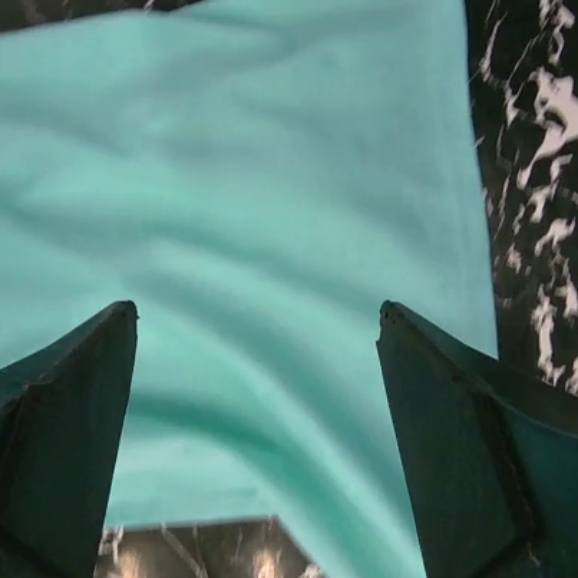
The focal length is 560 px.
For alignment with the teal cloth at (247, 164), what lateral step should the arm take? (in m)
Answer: left by 0.005 meters
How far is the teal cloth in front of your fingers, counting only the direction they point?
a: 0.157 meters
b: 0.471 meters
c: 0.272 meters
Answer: a
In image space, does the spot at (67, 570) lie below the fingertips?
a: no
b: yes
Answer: b
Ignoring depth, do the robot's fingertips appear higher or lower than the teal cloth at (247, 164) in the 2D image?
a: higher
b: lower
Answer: b
